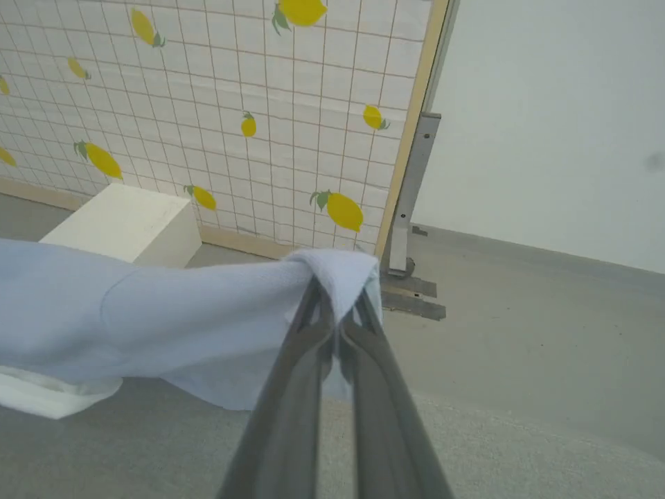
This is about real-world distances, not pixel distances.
Going straight from the spot at pixel (595, 127) to the spot at pixel (501, 448) covers 69.1 cm.
From the lens, the spot at pixel (573, 391) is about 69.5 cm away.
The spot at pixel (595, 127) lies at roughly 68.2 cm from the camera.
Ranking the spot at pixel (363, 117) and the spot at pixel (501, 448) by depth, the farther comes out as the spot at pixel (363, 117).
The camera is separated from the spot at pixel (524, 139) by 73.0 cm.
